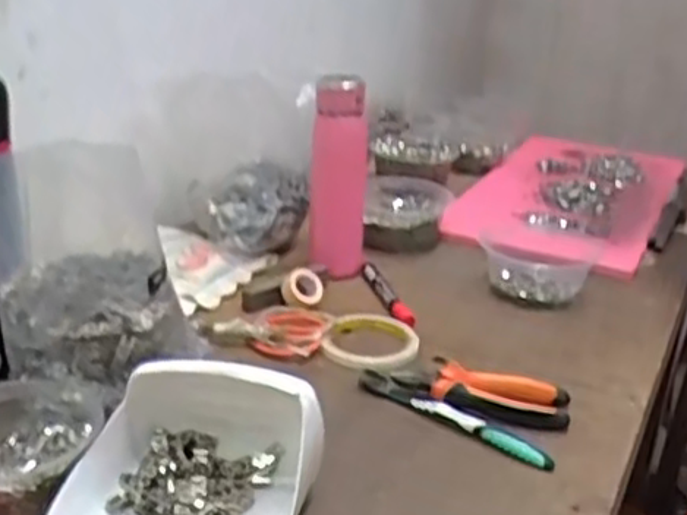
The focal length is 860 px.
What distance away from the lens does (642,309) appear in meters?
0.947

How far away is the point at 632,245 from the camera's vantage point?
109.7 cm

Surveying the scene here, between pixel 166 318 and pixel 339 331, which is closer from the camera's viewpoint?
pixel 166 318

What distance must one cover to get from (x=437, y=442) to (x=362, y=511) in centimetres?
10.9

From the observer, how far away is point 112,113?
42.10 inches

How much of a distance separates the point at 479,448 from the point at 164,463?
0.244 meters

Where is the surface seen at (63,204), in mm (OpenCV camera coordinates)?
(-224, -43, 693)

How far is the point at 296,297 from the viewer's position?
89.2 cm

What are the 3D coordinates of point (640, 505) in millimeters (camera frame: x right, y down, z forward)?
(592, 494, 1705)

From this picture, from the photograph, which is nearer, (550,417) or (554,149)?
(550,417)

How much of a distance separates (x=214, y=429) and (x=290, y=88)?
1.518ft

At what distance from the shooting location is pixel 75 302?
2.173 ft

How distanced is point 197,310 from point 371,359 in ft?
0.643

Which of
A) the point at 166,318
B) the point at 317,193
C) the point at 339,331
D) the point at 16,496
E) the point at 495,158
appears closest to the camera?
the point at 16,496

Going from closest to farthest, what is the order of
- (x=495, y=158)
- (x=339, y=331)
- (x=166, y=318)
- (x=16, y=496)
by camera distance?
(x=16, y=496), (x=166, y=318), (x=339, y=331), (x=495, y=158)

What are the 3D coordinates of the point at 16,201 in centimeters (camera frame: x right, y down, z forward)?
(-26.3, -4.5, 69.7)

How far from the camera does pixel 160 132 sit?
104.9 cm

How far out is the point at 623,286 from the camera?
1.000 m

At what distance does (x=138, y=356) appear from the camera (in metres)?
0.649

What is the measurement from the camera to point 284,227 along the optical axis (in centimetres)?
99.3

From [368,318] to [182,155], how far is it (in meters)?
0.343

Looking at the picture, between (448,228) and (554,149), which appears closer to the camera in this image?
(448,228)

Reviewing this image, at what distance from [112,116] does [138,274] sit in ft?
1.497
